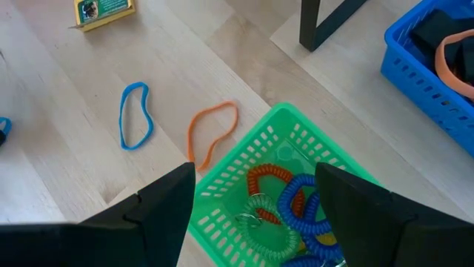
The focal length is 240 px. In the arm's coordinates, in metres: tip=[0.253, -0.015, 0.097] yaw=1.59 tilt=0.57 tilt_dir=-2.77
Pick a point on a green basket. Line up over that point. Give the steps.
Green basket: pixel (245, 159)
Spot straight below the gripper: (274, 174)
Gap right in the picture ≈ -0.021 m
Gap up in the picture ≈ 0.011 m
Picture right, in the arm's axes = (cos(yaw), sin(yaw)) = (cos(1.59), sin(1.59)) = (-0.019, 1.000)
Picture up, in the arm's axes = (-sin(yaw), cos(yaw)) = (-1.000, -0.019)
Move = gap right * picture right + gap up * picture up = -0.021 * (-0.019, 1.000) + 0.011 * (-1.000, -0.019) = (-0.011, -0.021) m
Target = tip + move = (0.253, -0.015) + (-0.011, -0.021) = (0.242, -0.036) m
Length of the move = sqrt((-0.011)^2 + (-0.021)^2) = 0.024 m
Lined up before moving (within 0.02 m)? 0.024 >= 0.02, so no
